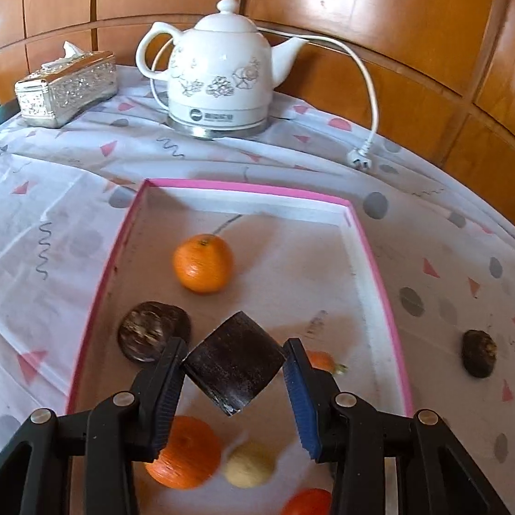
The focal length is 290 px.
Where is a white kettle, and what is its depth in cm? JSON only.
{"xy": [219, 82], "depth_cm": 28.8}
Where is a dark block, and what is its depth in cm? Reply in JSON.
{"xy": [234, 362], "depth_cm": 10.2}
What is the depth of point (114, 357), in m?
0.16
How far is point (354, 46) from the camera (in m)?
0.30
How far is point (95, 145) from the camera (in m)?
0.32
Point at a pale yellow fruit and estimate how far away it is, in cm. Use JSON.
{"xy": [250, 463], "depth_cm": 11.4}
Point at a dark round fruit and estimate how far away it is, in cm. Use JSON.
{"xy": [152, 330], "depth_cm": 15.2}
